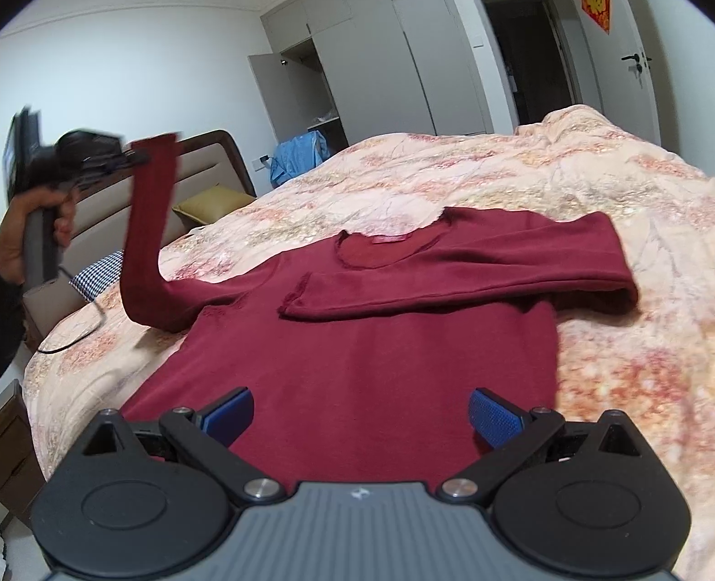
1. distance from camera to pixel (379, 224)? Give it in centimetres.
Around 54.3 cm
2. Q: distance between pixel (420, 70) and pixel (299, 266)? Give it in centimetres.
Around 260.4 cm
3. How far from the camera would you say pixel (420, 70) is? Give it in centimetres.
Around 229.4 cm
4. Estimate, in the real 3D scene, the distance from pixel (444, 378) to pixel (584, 147). Give it in centimetres.
Around 73.0 cm
